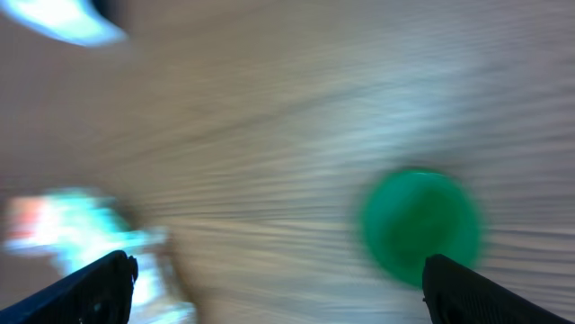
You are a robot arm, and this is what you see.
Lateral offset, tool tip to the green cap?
10.2 centimeters to the right.

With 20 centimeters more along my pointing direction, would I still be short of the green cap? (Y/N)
N.

